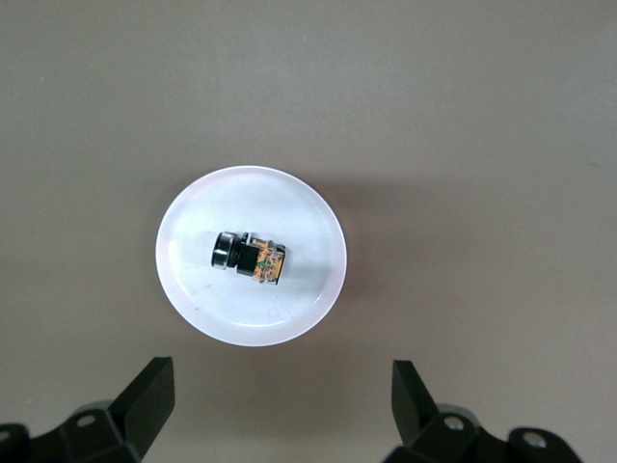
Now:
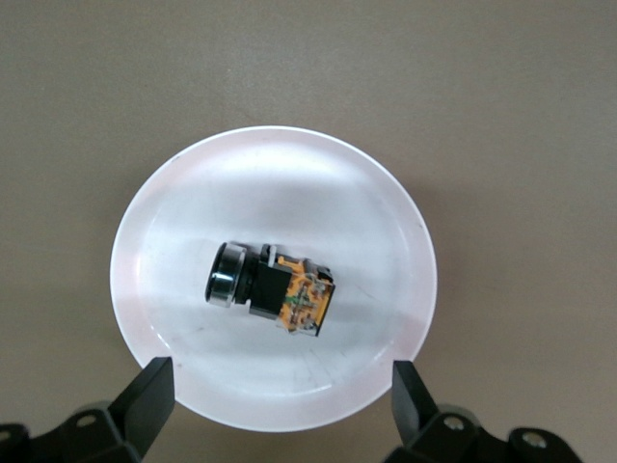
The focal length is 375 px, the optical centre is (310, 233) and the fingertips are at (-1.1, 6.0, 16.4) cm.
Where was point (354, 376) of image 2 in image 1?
[303, 313]
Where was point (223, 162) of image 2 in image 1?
[218, 185]
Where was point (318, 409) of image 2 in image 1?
[282, 333]
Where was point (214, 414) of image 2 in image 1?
[219, 337]
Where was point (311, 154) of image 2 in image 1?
[270, 180]
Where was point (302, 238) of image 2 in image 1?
[267, 228]
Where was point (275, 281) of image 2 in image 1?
[250, 253]
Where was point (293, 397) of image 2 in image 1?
[266, 327]
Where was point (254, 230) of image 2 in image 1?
[238, 224]
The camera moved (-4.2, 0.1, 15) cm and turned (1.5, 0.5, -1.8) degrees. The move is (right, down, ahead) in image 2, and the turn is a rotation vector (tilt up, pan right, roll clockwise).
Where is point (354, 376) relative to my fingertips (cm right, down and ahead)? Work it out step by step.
In image 1: (303, 313)
Lens distortion: small
Without the rotation = (303, 313) rotated by (-1.5, -0.5, 1.8) degrees = (297, 323)
Shift in x = 297 - 354 = -57 px
Pixels from centre = 297 - 310 = -13 px
Depth = (focal length * move right - pixels from centre * move ahead) / shift = (375 * (-4.2) - (-13) * 15) / (-57) = (-1575 - (-195)) / (-57) = -1380 / (-57) = 24.2 cm
Right of the camera = (x - centre x) * depth / focal length = (354 - 310) * 24.2 / 375 = 2.8 cm
Down from the camera = (y - centre y) * depth / focal length = (376 - 233) * 24.2 / 375 = 9.2 cm
Offset = (right, down, depth) - fingertips = (2.8, 9.2, 24.2) - (-1.1, 6.0, 16.4) = (3.9, 3.2, 7.8) cm
Between the fingers? no
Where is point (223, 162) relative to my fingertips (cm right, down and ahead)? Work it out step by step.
In image 1: (218, 185)
Lens distortion: small
Without the rotation = (218, 185) rotated by (-1.5, -0.5, 1.8) degrees = (216, 192)
Shift in y = 192 - 162 = 30 px
Pixels from centre = 192 - 233 = -41 px
Depth = (focal length * move down - pixels from centre * move ahead) / shift = (375 * 0.1 - (-41) * 15) / 30 = (37.5 - (-615)) / 30 = 652.5 / 30 = 21.8 cm
Right of the camera = (x - centre x) * depth / focal length = (223 - 310) * 21.8 / 375 = -5.1 cm
Down from the camera = (y - centre y) * depth / focal length = (162 - 233) * 21.8 / 375 = -4.1 cm
Offset = (right, down, depth) - fingertips = (-5.1, -4.1, 21.8) - (-1.1, 6.0, 16.4) = (-4.0, -10.1, 5.4) cm
Between the fingers? no
